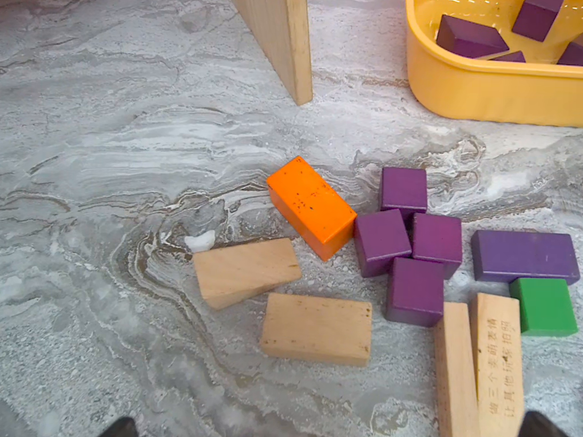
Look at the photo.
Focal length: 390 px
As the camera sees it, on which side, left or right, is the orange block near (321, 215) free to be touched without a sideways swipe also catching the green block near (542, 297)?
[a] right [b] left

b

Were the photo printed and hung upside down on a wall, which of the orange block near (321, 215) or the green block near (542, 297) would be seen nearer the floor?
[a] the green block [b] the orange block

b

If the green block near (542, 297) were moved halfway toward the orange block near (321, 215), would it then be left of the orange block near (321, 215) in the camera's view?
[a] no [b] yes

a

